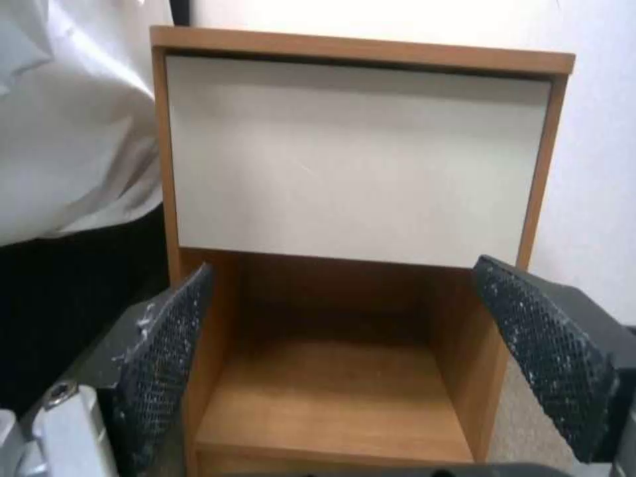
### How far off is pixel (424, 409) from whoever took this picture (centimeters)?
It's roughly 50.3 cm from the lens.

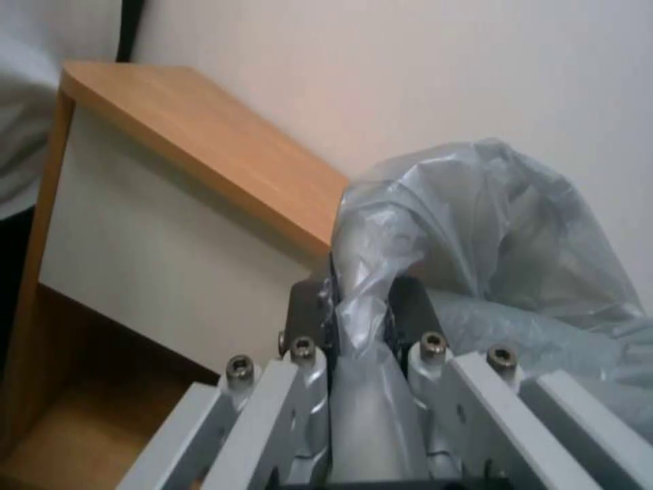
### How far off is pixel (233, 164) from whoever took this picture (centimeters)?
It's roughly 32.5 cm from the lens.

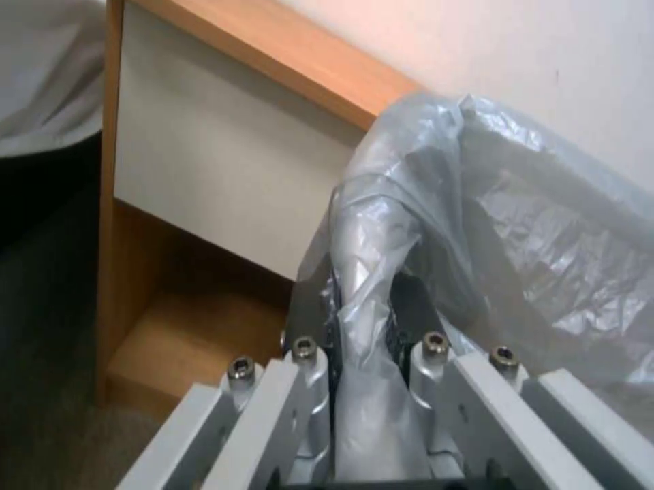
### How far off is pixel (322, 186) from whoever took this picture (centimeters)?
It's roughly 32.6 cm from the lens.

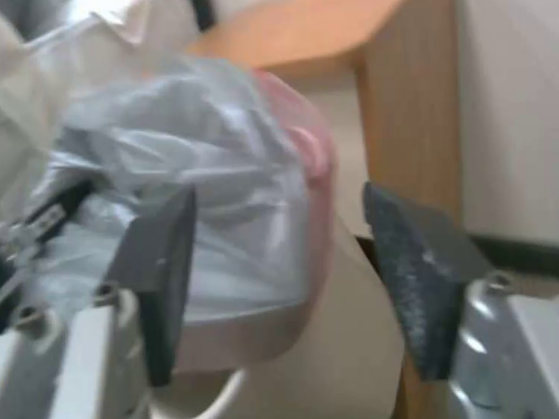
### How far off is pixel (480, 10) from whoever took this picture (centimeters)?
It's roughly 55.7 cm from the lens.

